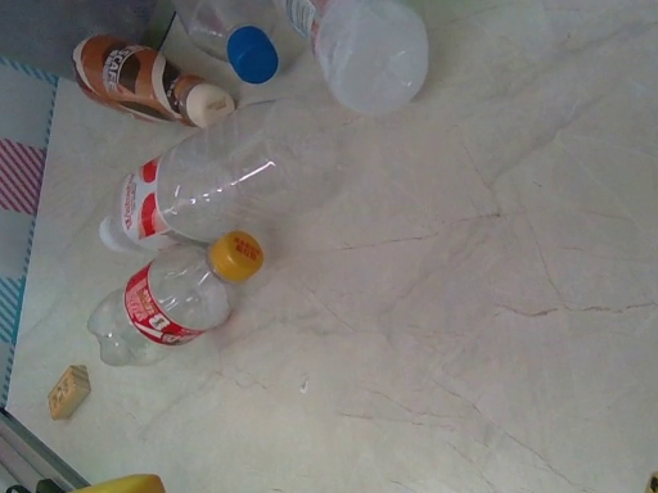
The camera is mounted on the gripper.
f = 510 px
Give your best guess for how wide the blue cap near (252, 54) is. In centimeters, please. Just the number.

2.9

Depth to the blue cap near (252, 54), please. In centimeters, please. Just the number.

32.5

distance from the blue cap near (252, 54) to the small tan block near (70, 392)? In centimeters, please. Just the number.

36.9

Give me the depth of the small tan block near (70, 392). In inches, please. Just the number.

19.1

